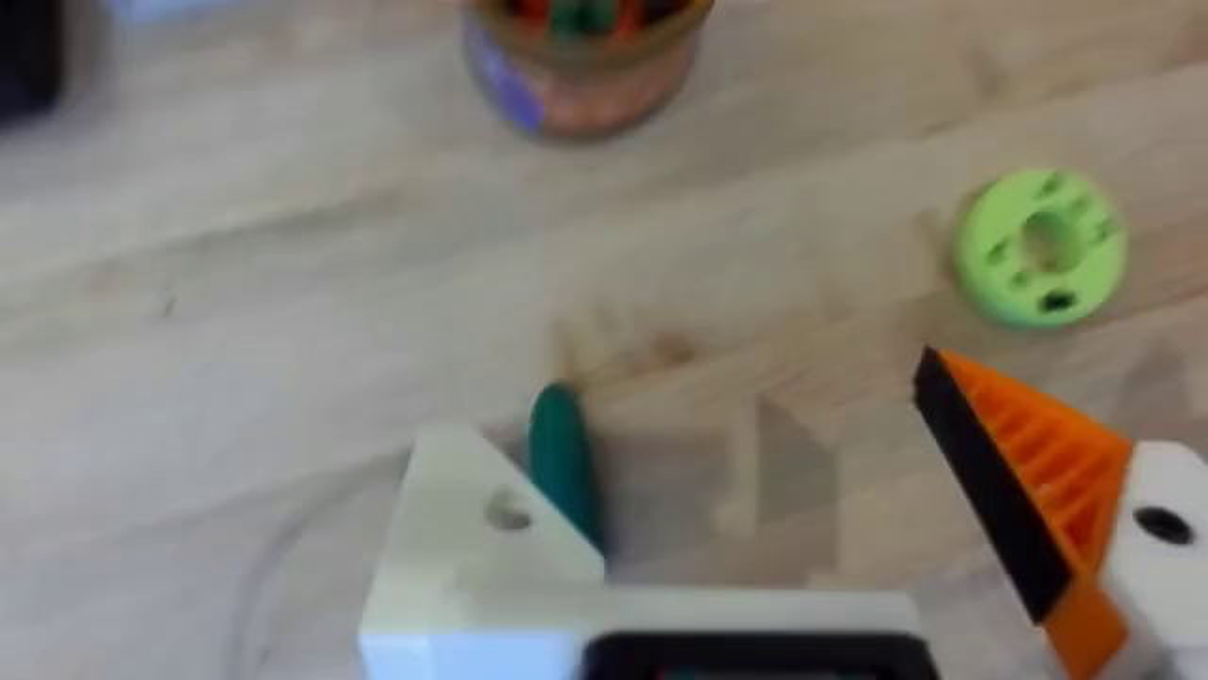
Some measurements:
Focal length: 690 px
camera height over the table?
About 37.7 centimetres
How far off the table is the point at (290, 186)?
About 0.0 centimetres
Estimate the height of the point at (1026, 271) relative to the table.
About 1.9 centimetres
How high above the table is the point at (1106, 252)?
About 1.9 centimetres
